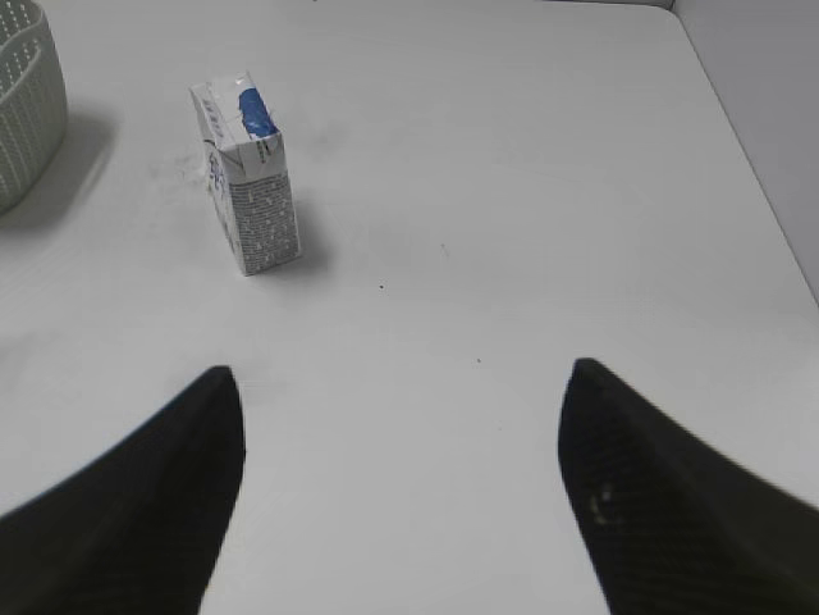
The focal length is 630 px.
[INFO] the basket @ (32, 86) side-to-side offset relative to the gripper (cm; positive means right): -23.0
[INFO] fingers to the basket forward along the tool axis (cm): 32.3
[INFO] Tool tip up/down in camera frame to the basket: up
